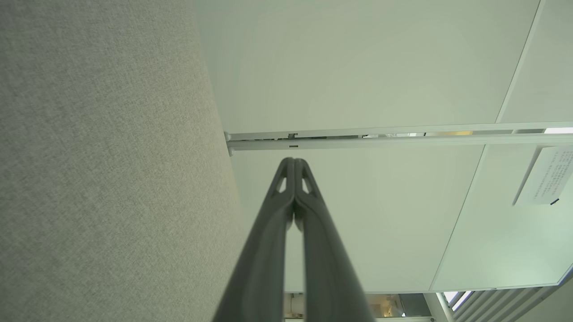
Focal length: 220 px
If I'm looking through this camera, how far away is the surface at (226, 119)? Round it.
82 centimetres
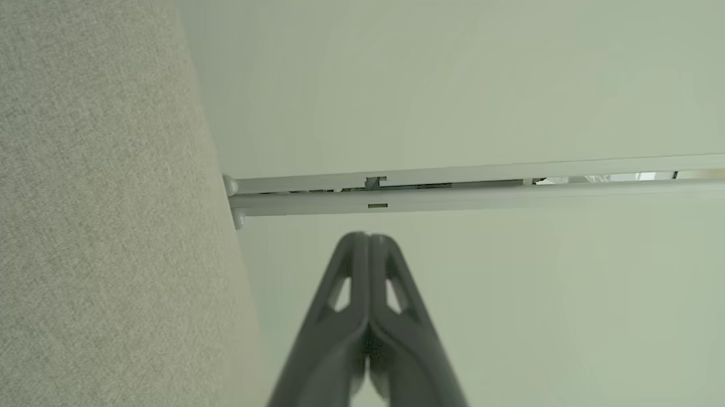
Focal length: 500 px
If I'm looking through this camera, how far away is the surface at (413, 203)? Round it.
84 centimetres
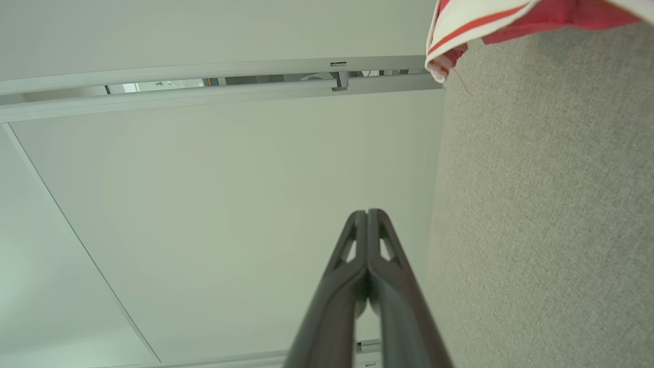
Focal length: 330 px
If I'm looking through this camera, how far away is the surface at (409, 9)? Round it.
67 centimetres
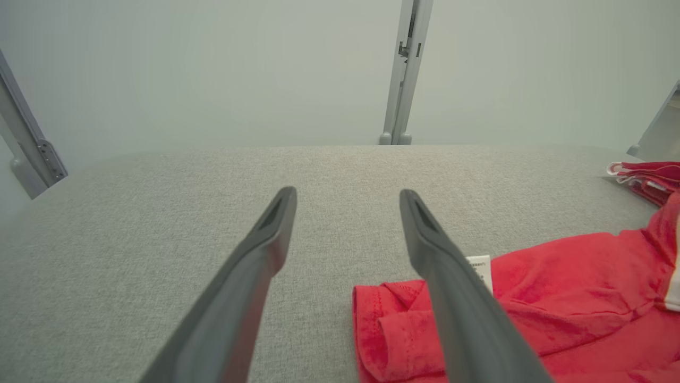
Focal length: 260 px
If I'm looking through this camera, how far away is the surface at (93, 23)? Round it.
56 centimetres
